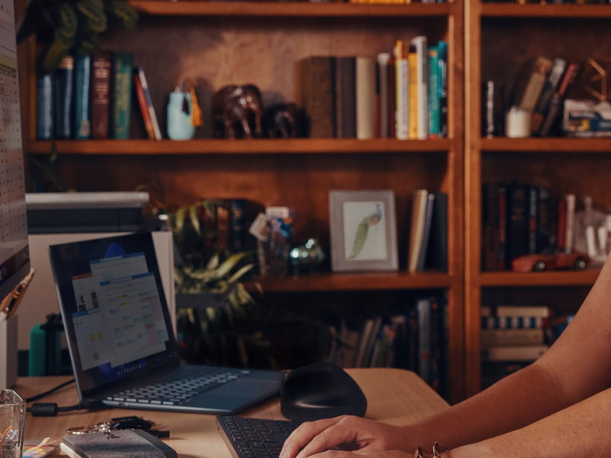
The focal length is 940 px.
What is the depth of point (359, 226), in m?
2.73
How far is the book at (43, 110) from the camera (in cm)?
249.6
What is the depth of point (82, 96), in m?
2.53
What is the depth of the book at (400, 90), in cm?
263.1
